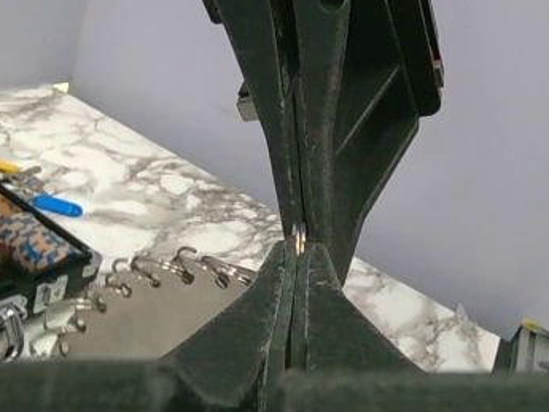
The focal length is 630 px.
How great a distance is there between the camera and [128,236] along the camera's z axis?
65.1 cm

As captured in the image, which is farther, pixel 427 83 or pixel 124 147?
pixel 124 147

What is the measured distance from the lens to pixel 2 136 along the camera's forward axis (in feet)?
2.438

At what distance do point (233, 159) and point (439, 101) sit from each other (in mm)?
681

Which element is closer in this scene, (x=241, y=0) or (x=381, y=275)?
(x=241, y=0)

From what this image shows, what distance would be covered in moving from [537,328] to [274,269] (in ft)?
2.419

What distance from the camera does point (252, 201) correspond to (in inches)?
32.57

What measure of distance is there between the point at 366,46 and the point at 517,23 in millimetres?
566

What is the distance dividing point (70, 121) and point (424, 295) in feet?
1.710

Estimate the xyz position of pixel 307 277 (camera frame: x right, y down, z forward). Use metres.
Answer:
(0.007, 0.014, 0.120)

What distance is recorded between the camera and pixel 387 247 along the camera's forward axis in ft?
2.703

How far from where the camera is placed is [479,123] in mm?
730

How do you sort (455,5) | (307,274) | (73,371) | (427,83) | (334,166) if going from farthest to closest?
(455,5), (427,83), (334,166), (307,274), (73,371)

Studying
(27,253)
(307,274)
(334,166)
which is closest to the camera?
(307,274)

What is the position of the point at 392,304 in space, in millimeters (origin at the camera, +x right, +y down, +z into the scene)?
(136, 113, 714)

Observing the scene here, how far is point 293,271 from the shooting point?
4.93 inches

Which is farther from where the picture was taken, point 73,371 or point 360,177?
point 360,177

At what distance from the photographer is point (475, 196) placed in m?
0.757

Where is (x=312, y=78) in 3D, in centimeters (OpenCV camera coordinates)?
(1.1, -3.6, 17.3)

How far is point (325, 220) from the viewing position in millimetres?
169

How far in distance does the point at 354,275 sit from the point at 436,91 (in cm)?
54.3

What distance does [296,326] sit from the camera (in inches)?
3.74

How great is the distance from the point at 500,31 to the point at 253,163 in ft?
1.211
